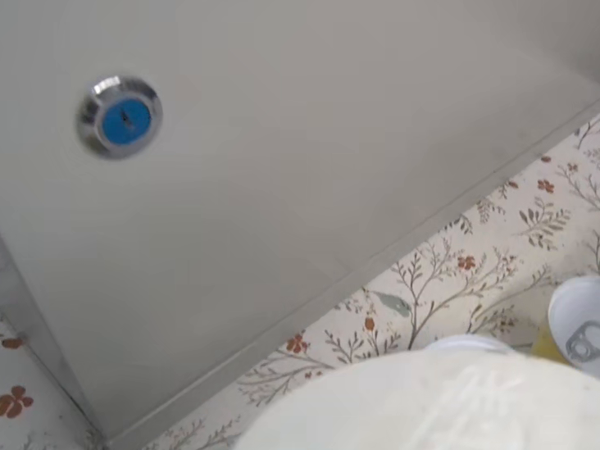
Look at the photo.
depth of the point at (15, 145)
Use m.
Somewhere near 0.193 m.
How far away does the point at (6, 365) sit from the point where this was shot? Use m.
Maybe 0.350 m.
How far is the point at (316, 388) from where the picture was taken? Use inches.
3.3 in, roughly.
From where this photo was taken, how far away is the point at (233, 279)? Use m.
The point at (233, 279) sits about 0.289 m away.
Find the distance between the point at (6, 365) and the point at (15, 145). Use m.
About 0.196 m apart.
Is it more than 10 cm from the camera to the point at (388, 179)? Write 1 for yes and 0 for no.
1
